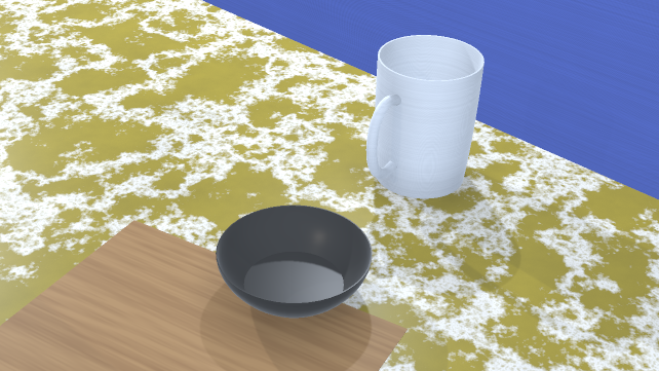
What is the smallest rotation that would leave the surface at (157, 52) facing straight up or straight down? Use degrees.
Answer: roughly 0 deg
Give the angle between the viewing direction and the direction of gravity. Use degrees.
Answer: roughly 56 deg
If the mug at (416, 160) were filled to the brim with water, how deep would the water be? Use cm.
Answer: roughly 12.3cm
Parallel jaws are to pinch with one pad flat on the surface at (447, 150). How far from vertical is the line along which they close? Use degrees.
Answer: roughly 88 deg
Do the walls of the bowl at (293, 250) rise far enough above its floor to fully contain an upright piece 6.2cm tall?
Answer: no
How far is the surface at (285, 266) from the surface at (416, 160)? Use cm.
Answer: roughly 16.6cm
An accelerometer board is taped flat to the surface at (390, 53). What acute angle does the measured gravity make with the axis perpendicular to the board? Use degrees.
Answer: roughly 90 deg
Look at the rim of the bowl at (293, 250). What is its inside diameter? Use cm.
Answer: roughly 12.5cm
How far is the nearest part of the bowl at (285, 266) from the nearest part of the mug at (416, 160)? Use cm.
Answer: roughly 6.8cm
